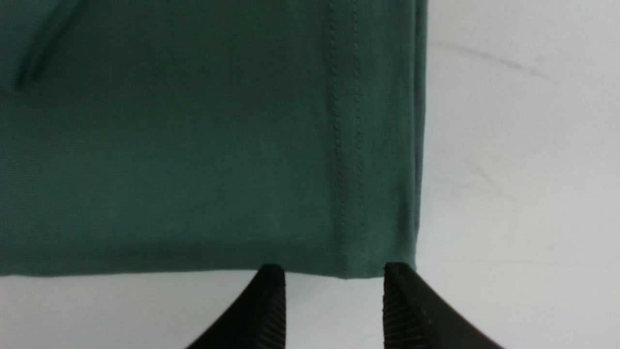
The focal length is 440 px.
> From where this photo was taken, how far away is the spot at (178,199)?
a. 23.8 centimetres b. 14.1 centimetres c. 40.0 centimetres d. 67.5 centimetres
b. 14.1 centimetres
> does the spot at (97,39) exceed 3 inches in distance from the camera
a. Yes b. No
a. Yes
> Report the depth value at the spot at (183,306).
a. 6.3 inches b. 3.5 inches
a. 6.3 inches
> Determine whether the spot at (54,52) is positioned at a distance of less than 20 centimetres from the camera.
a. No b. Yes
b. Yes
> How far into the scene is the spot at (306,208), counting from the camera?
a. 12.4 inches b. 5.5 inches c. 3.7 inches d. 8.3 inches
b. 5.5 inches
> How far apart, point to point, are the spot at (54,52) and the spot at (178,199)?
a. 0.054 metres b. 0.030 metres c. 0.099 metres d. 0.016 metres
a. 0.054 metres
